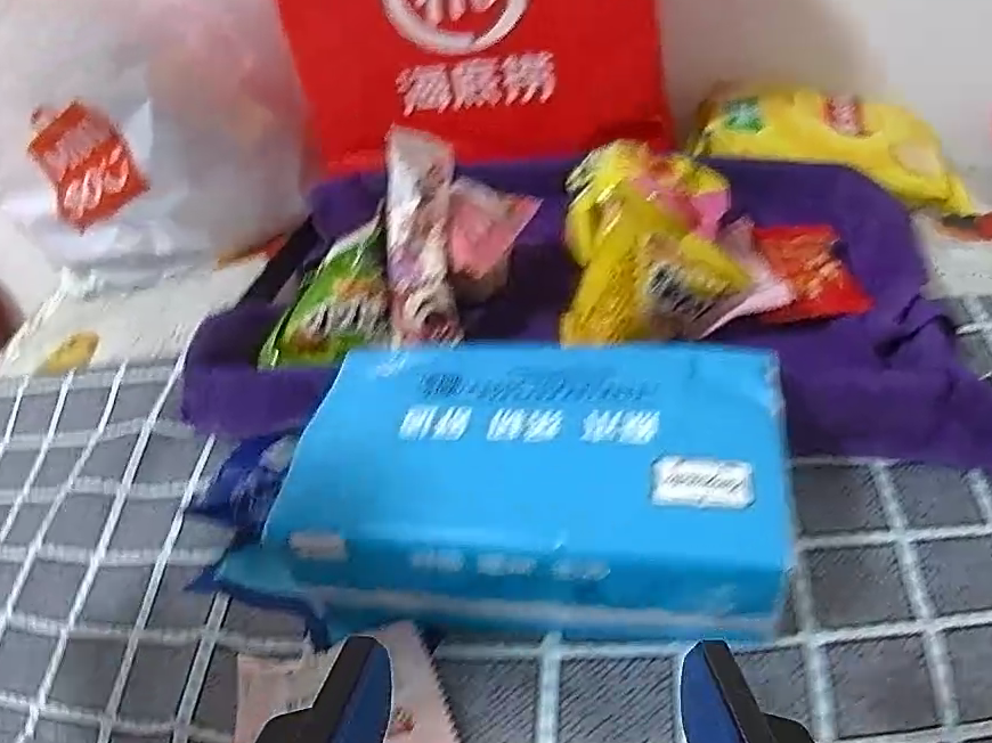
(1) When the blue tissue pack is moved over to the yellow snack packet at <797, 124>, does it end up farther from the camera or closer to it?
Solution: farther
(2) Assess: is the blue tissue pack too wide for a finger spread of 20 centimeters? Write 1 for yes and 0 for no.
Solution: 0
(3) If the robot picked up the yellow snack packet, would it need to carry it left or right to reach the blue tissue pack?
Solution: left
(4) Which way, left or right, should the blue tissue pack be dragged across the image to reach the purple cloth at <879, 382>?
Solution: right
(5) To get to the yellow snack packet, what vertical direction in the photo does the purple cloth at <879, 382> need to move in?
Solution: up
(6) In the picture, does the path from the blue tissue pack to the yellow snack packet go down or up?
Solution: up
